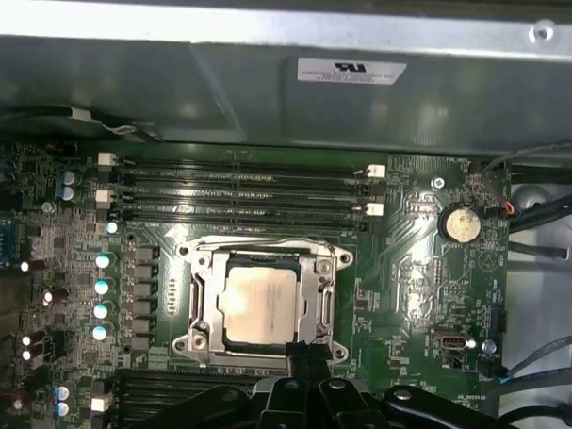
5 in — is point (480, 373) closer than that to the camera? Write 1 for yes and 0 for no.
0
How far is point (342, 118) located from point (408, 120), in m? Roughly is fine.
0.03 m
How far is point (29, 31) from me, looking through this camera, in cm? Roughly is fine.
7 cm
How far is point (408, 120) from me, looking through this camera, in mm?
157 mm
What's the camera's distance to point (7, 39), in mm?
75 mm
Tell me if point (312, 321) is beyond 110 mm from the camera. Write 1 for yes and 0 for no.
1
